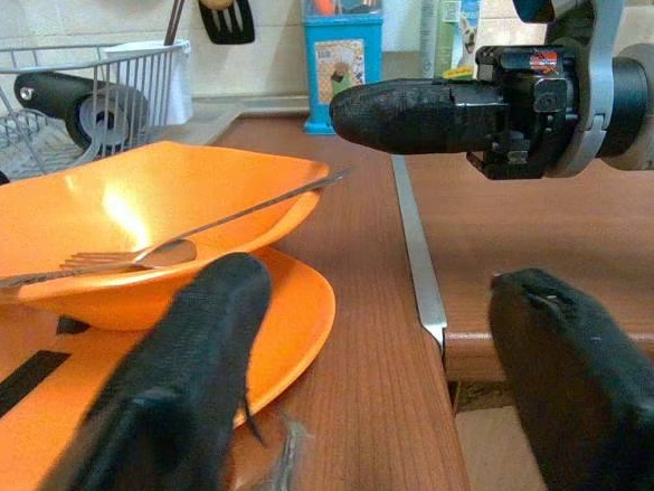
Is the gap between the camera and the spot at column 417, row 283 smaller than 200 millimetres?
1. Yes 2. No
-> 2.
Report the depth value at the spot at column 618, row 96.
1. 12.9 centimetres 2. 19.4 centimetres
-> 2.
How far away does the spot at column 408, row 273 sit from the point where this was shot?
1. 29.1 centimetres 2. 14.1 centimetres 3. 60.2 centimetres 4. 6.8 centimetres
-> 1.
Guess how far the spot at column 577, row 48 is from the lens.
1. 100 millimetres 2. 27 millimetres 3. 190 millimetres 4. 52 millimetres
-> 3.
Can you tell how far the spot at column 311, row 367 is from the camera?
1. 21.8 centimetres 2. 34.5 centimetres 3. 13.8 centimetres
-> 1.
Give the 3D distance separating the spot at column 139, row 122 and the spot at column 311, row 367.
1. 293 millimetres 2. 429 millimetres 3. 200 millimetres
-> 2.
